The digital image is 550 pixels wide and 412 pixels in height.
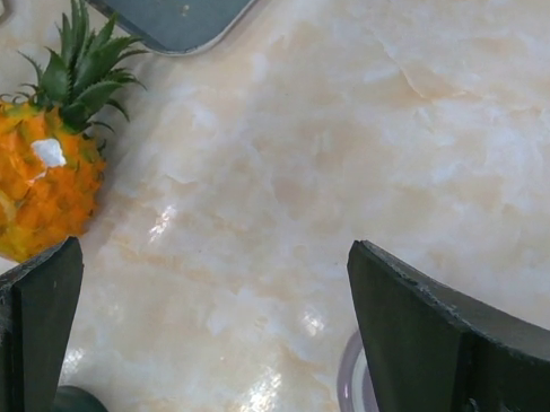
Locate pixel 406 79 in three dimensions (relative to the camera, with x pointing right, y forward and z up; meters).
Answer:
(0.089, 0.343, 0.088)

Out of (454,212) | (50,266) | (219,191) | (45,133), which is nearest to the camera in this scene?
(50,266)

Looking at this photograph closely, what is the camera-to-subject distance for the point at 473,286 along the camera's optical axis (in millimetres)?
302

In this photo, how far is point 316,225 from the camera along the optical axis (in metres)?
0.329

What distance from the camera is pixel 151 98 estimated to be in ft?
1.241

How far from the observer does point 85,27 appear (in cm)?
32.9

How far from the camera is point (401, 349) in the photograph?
11.1 centimetres

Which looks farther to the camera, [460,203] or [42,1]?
[42,1]

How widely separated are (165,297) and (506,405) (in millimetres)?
287

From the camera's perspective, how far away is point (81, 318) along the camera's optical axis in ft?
1.126

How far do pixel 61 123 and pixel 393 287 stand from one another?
262mm

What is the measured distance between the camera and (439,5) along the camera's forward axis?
0.351 metres

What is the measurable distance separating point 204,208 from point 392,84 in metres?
0.157

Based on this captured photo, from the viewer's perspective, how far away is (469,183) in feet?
1.041

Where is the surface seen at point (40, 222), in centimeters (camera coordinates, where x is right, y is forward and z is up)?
(-14.5, 28.9, -1.1)

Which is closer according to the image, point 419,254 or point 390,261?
point 390,261

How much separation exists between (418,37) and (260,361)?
0.806 feet

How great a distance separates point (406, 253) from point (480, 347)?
0.239 metres

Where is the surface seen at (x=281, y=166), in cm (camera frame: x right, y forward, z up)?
(0.4, 34.4, 2.8)

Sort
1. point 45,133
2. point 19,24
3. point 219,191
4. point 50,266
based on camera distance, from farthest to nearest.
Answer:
point 19,24, point 219,191, point 45,133, point 50,266

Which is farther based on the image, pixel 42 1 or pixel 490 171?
pixel 42 1

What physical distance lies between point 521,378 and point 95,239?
33.3cm

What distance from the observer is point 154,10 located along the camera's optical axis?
394 millimetres
